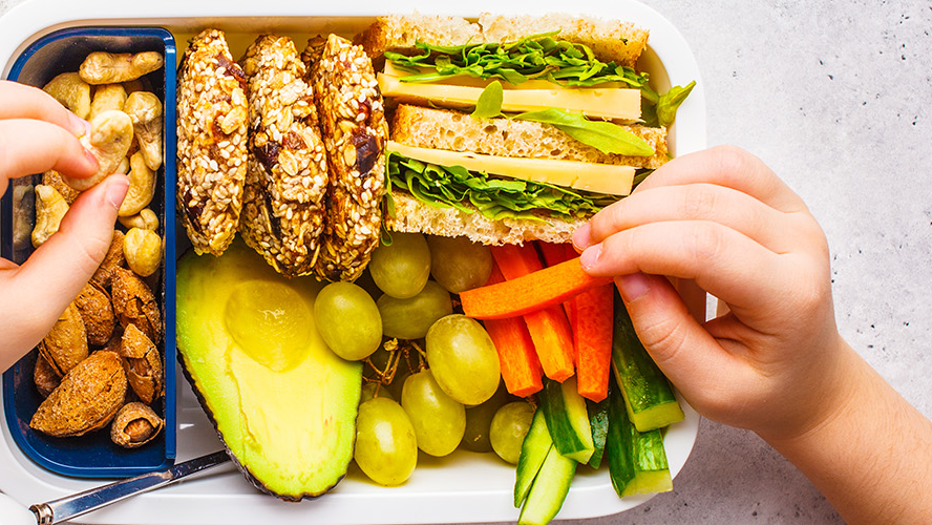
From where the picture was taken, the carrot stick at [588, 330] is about 40.7cm away.
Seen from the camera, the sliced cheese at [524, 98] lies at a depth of 39.1cm.
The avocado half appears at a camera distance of 39.9cm.
